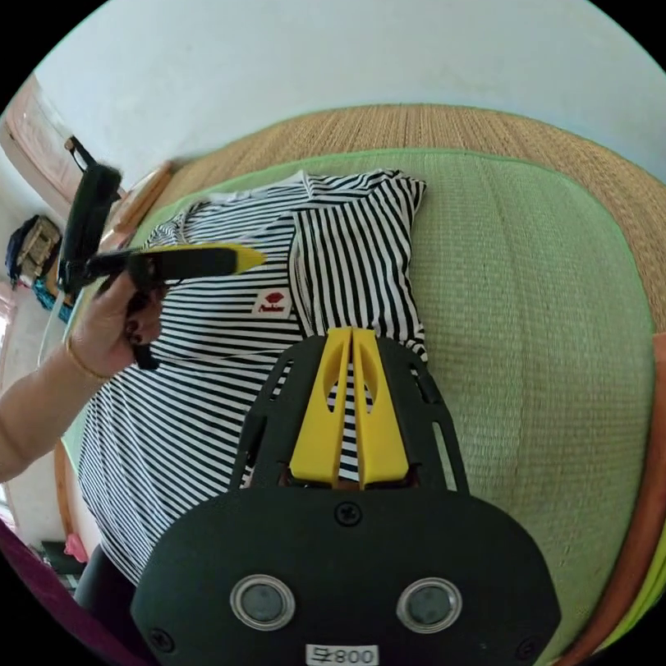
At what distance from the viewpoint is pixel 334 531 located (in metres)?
0.04

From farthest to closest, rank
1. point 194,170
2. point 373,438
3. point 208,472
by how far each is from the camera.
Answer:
point 194,170 → point 208,472 → point 373,438

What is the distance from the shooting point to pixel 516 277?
0.19 meters

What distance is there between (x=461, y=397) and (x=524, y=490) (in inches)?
4.13

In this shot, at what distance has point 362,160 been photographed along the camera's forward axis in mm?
330

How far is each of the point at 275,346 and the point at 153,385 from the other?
22.6cm

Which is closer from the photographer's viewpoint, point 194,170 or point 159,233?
point 159,233

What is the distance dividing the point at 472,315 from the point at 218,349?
28.6 cm

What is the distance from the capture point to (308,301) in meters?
0.25

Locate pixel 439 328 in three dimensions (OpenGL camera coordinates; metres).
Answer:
(0.098, 0.005, -0.197)

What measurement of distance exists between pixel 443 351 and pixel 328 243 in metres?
0.18

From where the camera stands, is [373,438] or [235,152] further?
[235,152]

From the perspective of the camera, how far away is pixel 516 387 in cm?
15.5

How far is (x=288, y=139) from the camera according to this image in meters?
0.45

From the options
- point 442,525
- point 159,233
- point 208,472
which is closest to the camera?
point 442,525

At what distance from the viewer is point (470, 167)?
25.9 centimetres

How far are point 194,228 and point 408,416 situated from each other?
52.3 centimetres

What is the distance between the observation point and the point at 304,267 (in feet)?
0.88

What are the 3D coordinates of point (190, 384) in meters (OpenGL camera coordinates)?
(-0.183, -0.065, -0.262)

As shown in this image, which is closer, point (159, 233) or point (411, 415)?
point (411, 415)

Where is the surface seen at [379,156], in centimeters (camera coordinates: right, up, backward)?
(7.5, 30.3, -32.3)

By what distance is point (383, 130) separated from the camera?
1.177 ft

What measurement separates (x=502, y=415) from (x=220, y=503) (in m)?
0.20
